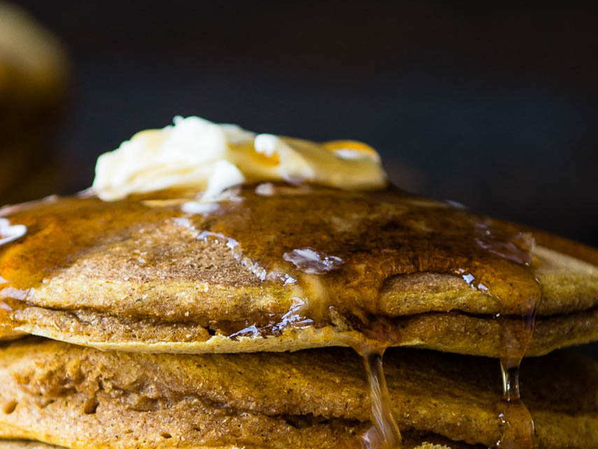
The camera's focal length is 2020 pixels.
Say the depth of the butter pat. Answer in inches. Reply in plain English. Roughly 11.0 in.
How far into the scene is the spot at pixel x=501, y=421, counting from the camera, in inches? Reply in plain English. Depth: 10.2 in.
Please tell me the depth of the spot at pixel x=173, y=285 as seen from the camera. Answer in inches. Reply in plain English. Depth: 9.9 in.
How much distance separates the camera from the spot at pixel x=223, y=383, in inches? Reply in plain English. About 10.1 in from the camera.
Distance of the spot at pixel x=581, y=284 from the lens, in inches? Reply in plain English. It's 10.4 in away.
